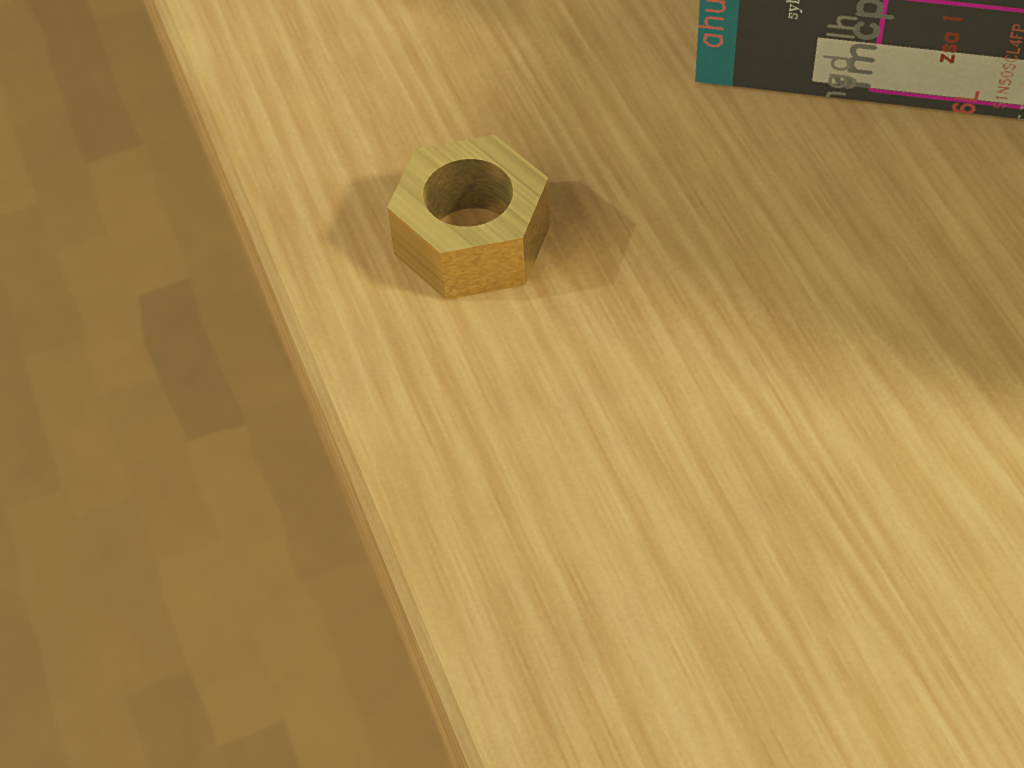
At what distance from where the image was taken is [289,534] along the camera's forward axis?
113.7 cm

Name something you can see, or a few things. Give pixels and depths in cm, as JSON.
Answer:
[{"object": "nut", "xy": [468, 187], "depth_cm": 33.5}]

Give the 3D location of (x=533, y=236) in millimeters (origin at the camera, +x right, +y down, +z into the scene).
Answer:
(4, -27, 325)

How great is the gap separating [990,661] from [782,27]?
12.8 centimetres

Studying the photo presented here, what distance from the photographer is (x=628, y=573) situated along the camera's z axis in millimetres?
292

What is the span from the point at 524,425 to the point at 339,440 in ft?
0.106

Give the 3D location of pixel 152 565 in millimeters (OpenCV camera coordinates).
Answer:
(-226, 114, 1127)

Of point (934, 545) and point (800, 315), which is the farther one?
point (800, 315)

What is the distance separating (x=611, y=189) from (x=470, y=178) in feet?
0.091

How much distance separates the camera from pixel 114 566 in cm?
112.8

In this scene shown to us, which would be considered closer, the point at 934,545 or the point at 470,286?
the point at 934,545

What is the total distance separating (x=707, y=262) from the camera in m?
0.330

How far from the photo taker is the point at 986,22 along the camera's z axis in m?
0.329

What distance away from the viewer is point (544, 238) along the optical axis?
0.334m

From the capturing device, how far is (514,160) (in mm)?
328

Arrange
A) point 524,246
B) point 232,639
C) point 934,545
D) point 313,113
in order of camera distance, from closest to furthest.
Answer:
point 934,545, point 524,246, point 313,113, point 232,639

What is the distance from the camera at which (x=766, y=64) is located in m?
0.348
